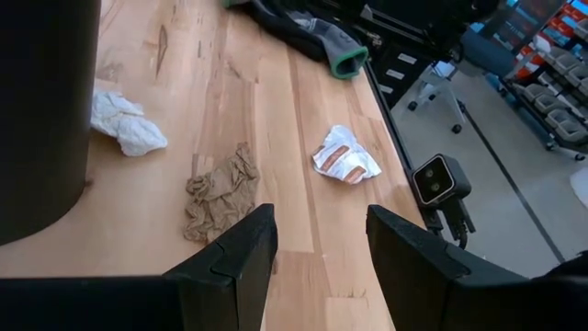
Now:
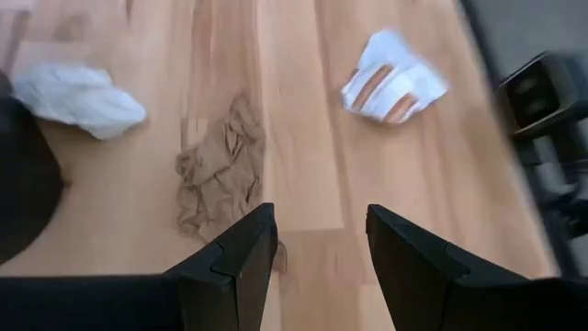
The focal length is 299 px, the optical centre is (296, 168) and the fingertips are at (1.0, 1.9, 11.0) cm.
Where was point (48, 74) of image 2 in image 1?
[103, 97]
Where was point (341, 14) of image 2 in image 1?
[312, 109]
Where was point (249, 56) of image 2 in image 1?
[247, 122]
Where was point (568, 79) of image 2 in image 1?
[455, 169]
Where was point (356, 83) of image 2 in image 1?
[323, 154]
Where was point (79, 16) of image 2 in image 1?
[118, 64]
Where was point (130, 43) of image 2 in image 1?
[157, 92]
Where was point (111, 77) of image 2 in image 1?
[143, 112]
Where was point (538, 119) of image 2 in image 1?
[436, 195]
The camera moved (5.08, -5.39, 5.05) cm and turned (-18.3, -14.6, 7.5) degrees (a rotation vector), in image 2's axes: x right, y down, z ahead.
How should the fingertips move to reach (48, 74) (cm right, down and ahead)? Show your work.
Same point in image 1: (103, 97)
Lens distortion: small
With the camera's turn undone = (103, 97) rotated by (18.3, 14.6, -7.5) degrees = (169, 23)
Disparity in x = 169 − 48 = 121 px
Pixels from centre = 169 − 296 = -127 px
Depth = (focal length × move right − pixels from centre × move ahead) / disparity = (299 × 5.08 − (-127) × 5.05) / 121 = (1518.92 − (-641.35)) / 121 = 2160.27 / 121 = 17.9 cm
Right of the camera ≈ -15.1 cm
Down from the camera ≈ -5.7 cm
Offset = (right, down, depth) − fingertips = (-15.1, -5.7, 17.9) − (1.0, 1.9, 11.0) = (-16.1, -7.6, 6.9) cm
Would closing now pinch that exact spot? no
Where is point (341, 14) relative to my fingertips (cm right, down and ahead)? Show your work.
Same point in image 1: (312, 109)
Lens distortion: small
With the camera's turn undone = (312, 109) rotated by (18.3, 14.6, -7.5) degrees = (383, -15)
Disparity in x = 383 − 341 = 42 px
Pixels from centre = 383 − 296 = 87 px
Depth = (focal length × move right − pixels from centre × move ahead) / disparity = (299 × 5.08 − 87 × 5.05) / 42 = (1518.92 − 439.35) / 42 = 1079.57 / 42 = 25.7 cm
Right of the camera ≈ 3.9 cm
Down from the camera ≈ -13.4 cm
Offset = (right, down, depth) − fingertips = (3.9, -13.4, 25.7) − (1.0, 1.9, 11.0) = (2.9, -15.3, 14.7) cm
Would closing now pinch that exact spot? no
